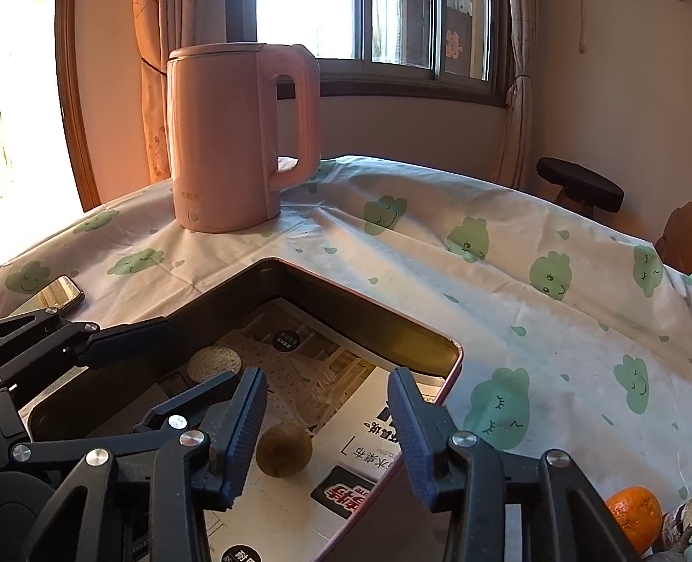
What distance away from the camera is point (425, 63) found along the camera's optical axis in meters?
1.448

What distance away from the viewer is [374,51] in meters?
1.225

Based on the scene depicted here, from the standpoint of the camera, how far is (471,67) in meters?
1.653

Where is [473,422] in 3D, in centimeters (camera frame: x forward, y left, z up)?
(17.2, -7.7, -8.3)

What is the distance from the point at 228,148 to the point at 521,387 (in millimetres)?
341

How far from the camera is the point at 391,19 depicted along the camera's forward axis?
118.7cm

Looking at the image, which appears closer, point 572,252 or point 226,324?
point 226,324

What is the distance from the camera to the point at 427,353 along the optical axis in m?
0.183

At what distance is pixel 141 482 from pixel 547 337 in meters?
0.276

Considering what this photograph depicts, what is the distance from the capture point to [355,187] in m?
0.372

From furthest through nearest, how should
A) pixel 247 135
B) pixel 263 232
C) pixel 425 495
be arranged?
pixel 263 232 > pixel 247 135 > pixel 425 495

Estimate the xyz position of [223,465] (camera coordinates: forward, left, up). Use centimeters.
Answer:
(6.8, 3.0, -4.6)

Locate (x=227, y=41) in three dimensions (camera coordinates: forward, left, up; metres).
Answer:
(0.790, 0.360, 0.765)

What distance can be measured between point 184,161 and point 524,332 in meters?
0.372

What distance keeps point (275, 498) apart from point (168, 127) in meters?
0.372

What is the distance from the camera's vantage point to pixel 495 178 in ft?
6.769

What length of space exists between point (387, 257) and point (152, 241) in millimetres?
265

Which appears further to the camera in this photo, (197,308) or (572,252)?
(572,252)

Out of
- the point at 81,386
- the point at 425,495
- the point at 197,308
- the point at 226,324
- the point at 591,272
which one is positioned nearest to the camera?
the point at 425,495

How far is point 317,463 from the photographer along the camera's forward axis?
151 millimetres

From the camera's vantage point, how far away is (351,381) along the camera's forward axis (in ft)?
0.645

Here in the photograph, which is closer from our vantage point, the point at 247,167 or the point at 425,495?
the point at 425,495

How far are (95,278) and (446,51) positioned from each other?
1872 mm
